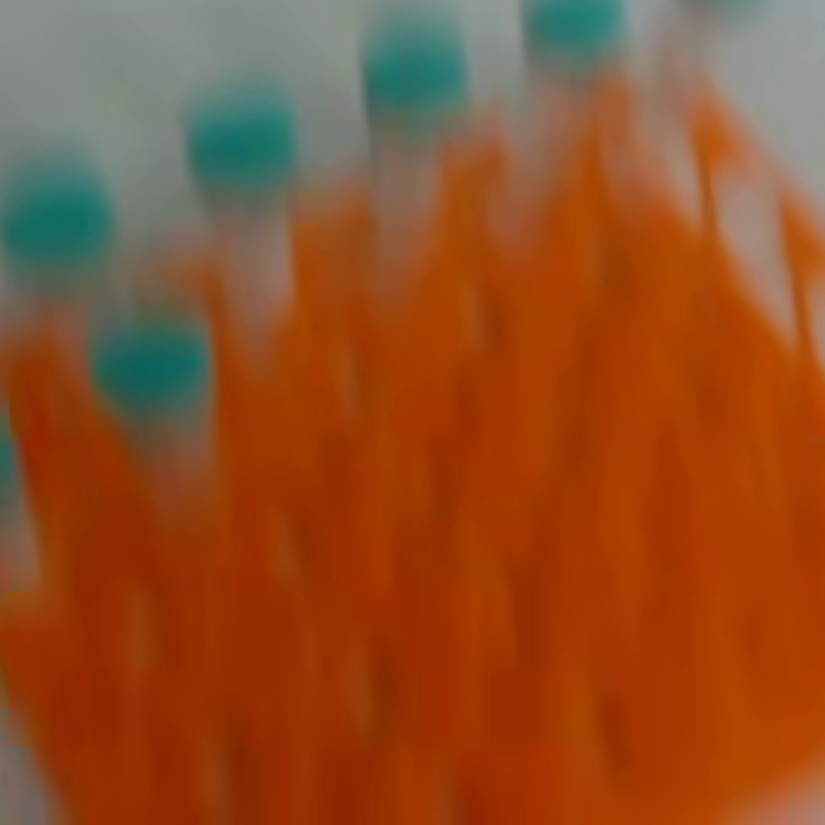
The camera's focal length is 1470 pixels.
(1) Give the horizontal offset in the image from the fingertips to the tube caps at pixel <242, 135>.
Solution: Just about 52 mm left.
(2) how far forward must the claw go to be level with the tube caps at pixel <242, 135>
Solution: Around 312 mm to go.
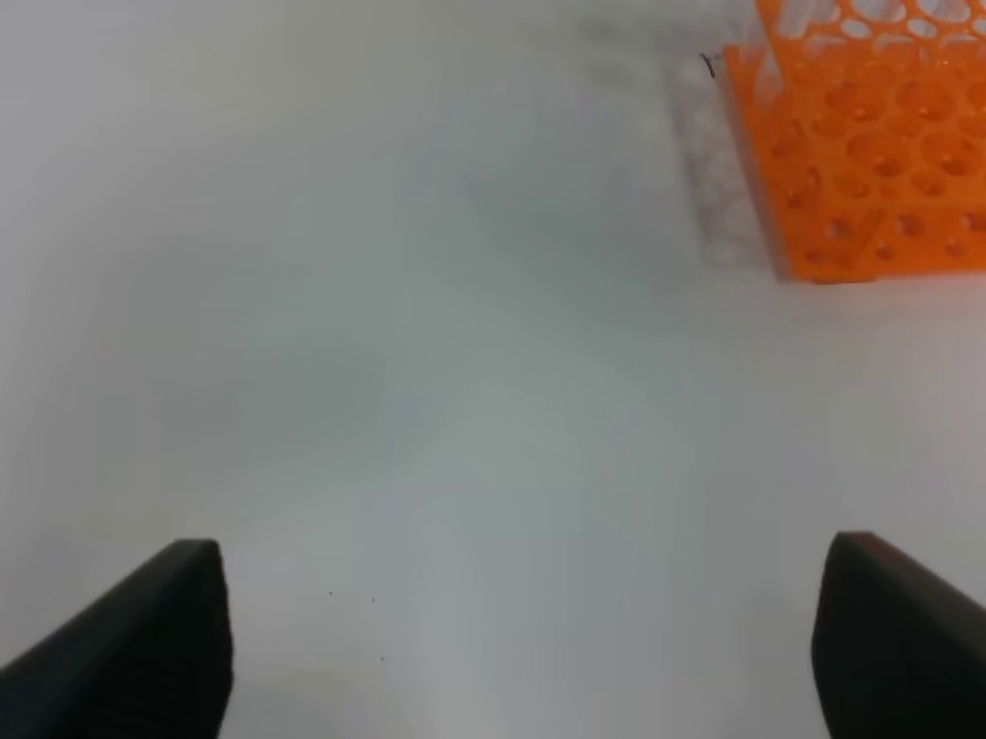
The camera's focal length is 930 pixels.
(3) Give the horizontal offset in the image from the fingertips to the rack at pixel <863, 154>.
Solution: Just about 157 mm right.
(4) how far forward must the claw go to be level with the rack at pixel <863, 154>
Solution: Around 314 mm to go.
